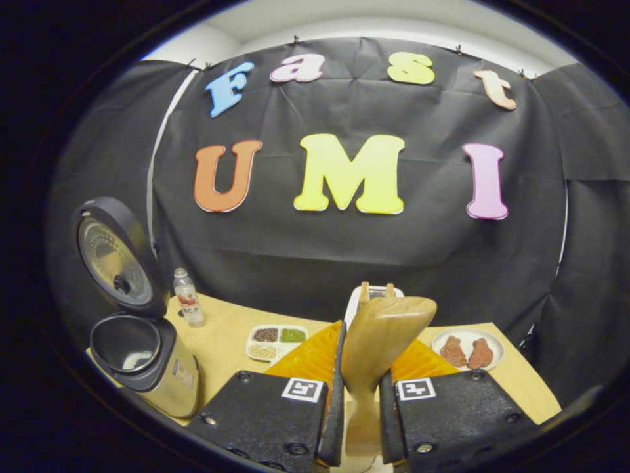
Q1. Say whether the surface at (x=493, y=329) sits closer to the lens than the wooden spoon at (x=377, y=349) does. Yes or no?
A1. no

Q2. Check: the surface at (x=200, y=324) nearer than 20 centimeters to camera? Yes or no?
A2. no

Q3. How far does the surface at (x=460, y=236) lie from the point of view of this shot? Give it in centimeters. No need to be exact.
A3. approximately 55 centimeters

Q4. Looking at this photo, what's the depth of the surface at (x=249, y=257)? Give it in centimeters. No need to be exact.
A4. approximately 74 centimeters

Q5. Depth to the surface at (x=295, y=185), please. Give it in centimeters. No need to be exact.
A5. approximately 68 centimeters

